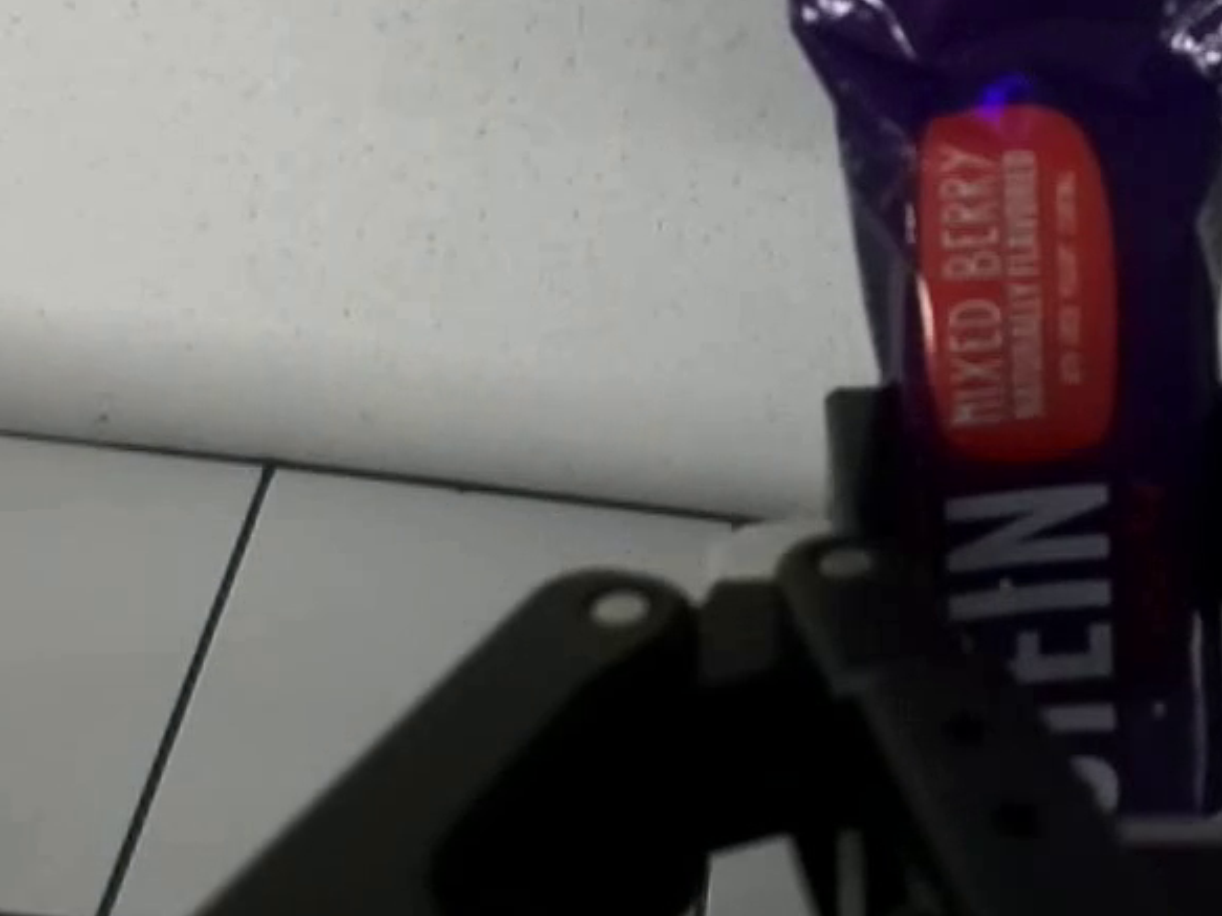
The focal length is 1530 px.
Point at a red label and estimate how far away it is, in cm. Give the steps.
Location: (1011, 206)
Edge pixels: (1008, 105), (1024, 461)
Size in pixels = √((1024 − 1008)² + (461 − 105)²) = 356 px
Real size ≈ 3.5 cm
Distance from the camera = focal length × real size / size in pixels = 1530 × 3.5 / 356 = 15.0 cm
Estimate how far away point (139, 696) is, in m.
0.58
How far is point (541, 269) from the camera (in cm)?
56.2
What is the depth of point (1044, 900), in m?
0.08
